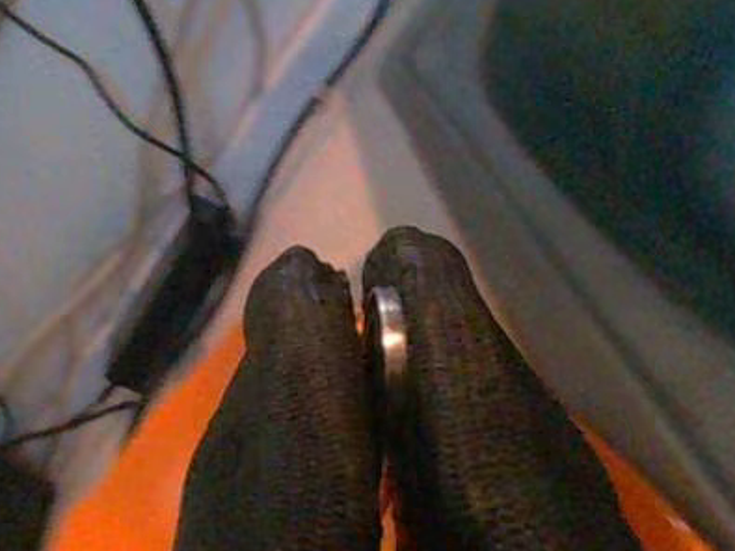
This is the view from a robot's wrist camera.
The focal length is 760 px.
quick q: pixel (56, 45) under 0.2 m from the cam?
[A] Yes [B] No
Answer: B
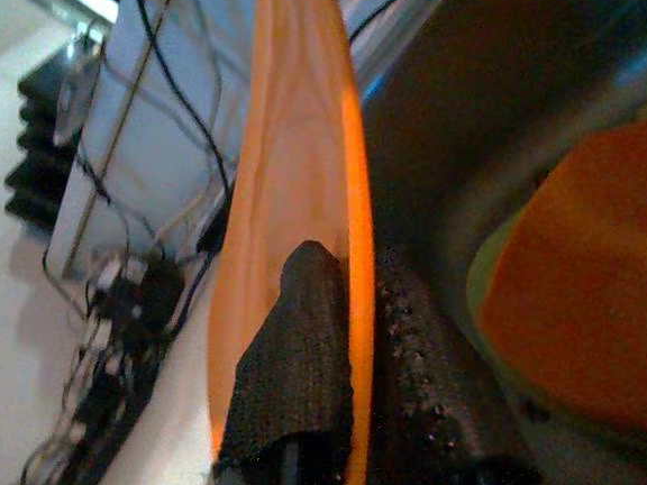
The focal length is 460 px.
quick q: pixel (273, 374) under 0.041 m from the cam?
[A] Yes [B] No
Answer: B
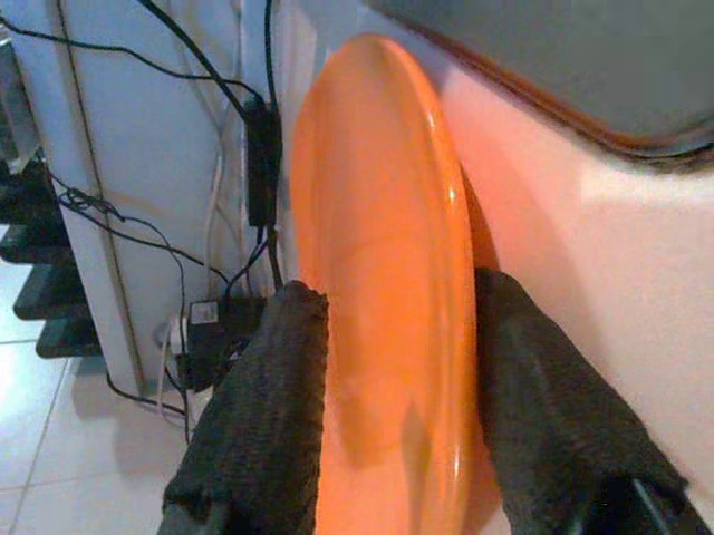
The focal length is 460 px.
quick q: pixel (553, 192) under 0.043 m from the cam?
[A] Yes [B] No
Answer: B
